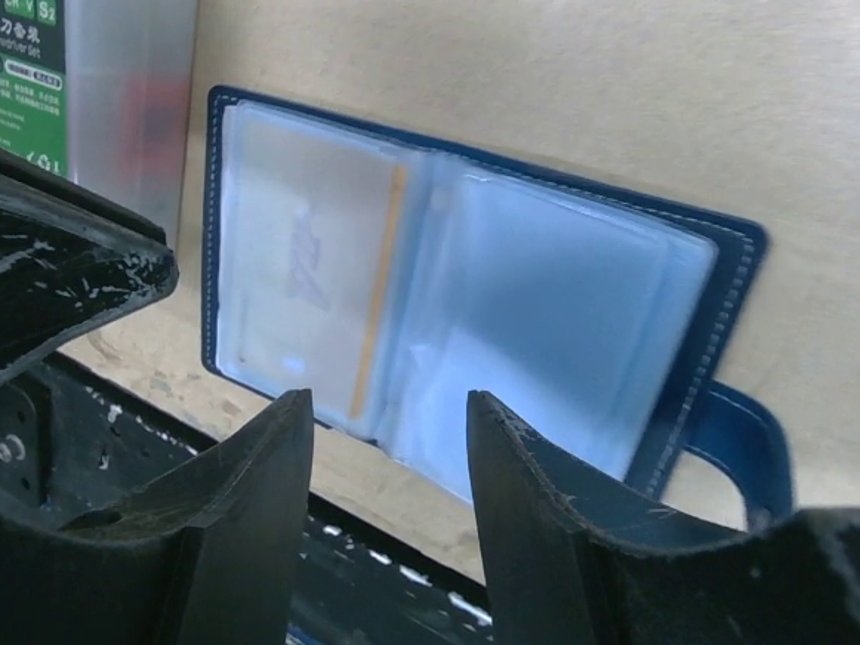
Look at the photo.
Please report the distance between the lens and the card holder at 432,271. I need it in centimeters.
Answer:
Approx. 18 cm.
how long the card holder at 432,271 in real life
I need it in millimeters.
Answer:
Approx. 163 mm.
